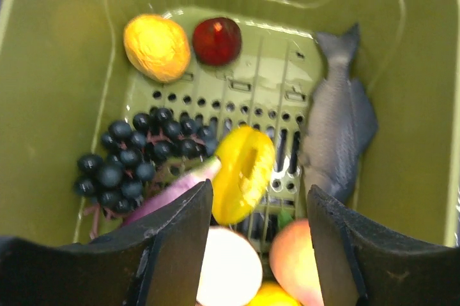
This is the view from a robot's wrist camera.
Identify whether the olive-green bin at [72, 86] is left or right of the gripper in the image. left
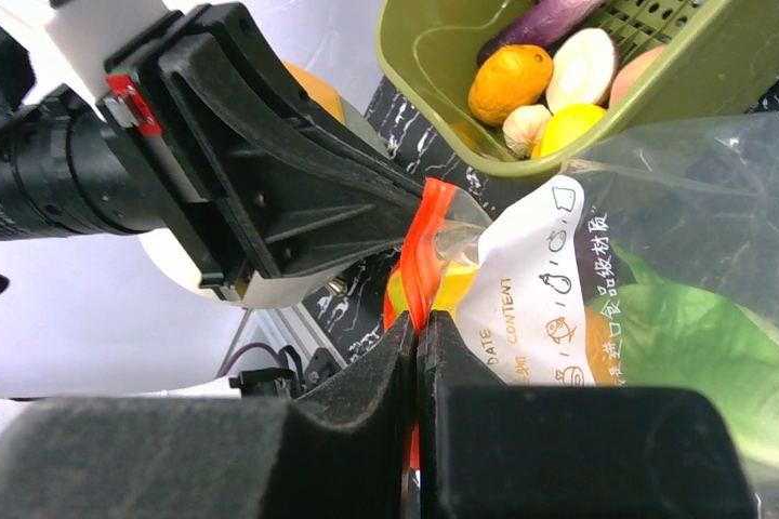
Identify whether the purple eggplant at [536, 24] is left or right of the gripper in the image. right
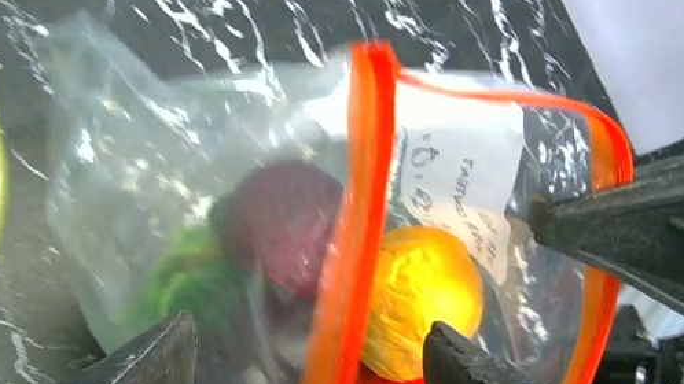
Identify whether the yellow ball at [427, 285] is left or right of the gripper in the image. right
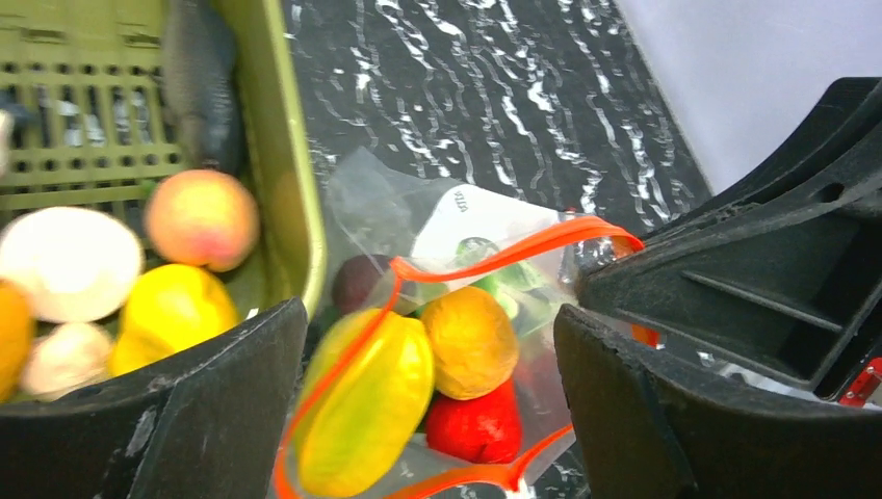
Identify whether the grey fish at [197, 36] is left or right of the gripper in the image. left
